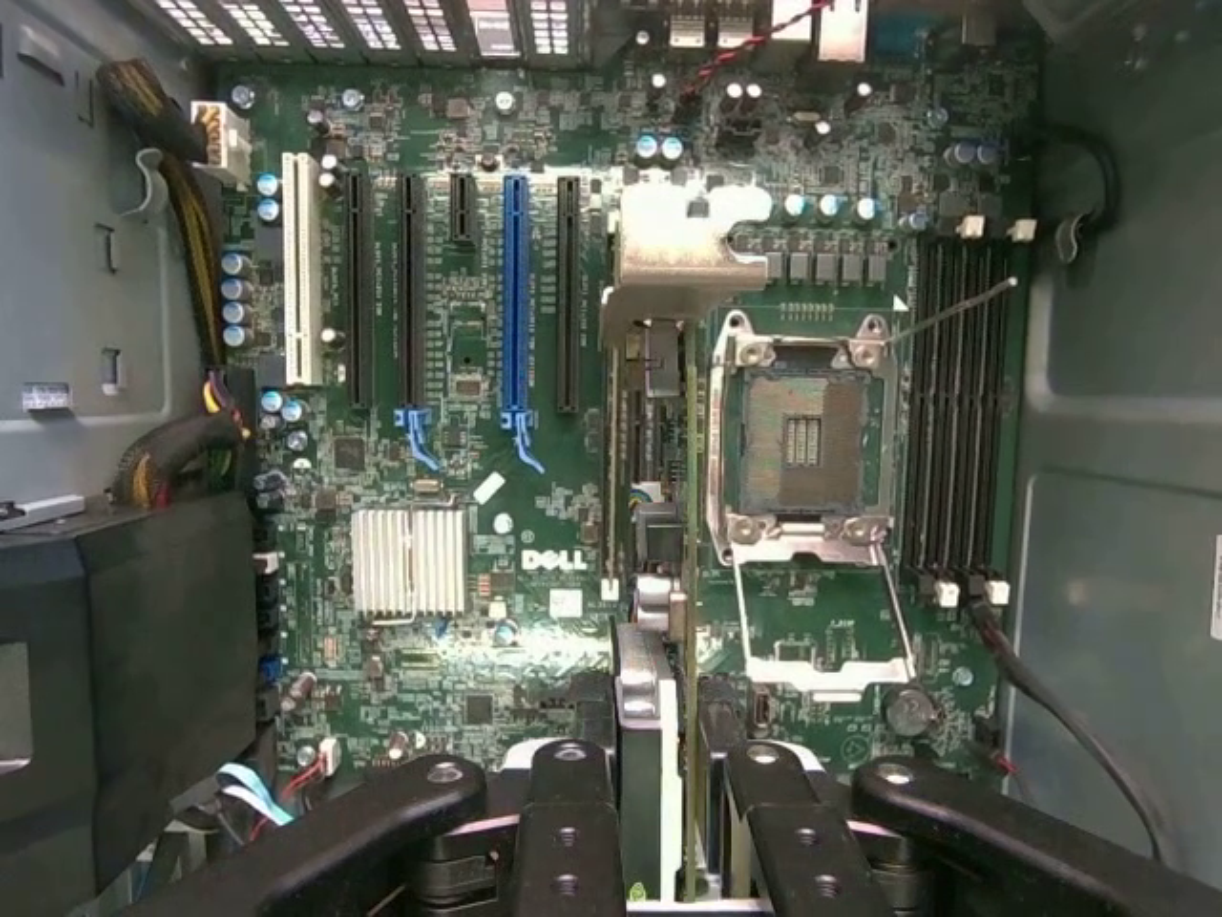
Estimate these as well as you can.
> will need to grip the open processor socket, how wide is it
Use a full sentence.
Side to side, the width of the open processor socket is about 3.0 inches.
